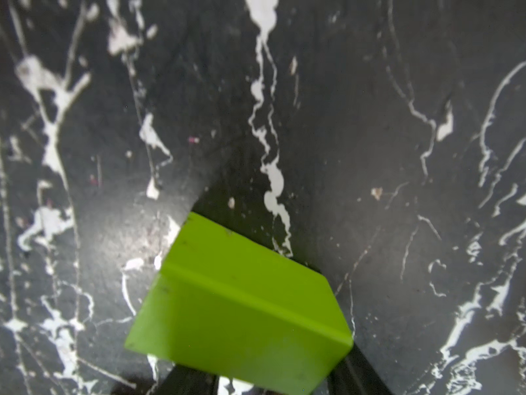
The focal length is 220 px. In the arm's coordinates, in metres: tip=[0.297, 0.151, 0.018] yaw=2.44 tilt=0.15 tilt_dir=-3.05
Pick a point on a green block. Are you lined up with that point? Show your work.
Green block: at (241, 308)
Where the gripper would land: (286, 328)
Error right in the picture ≈ -0.017 m
Error up in the picture ≈ 0.034 m
Picture right, in the arm's axes = (cos(yaw), sin(yaw)) = (cos(2.44), sin(2.44)) = (-0.764, 0.645)
Picture up, in the arm's axes = (-sin(yaw), cos(yaw)) = (-0.645, -0.764)
Move = error right × picture right + error up × picture up = -0.017 × (-0.764, 0.645) + 0.034 × (-0.645, -0.764) = (-0.009, -0.037) m
Goal = tip + move = (0.297, 0.151) + (-0.009, -0.037) = (0.288, 0.114) m
Distance to move = √((-0.009)² + (-0.037)²) = 0.038 m
Lined up (within 0.02 m)? 0.038 ≥ 0.02, so no
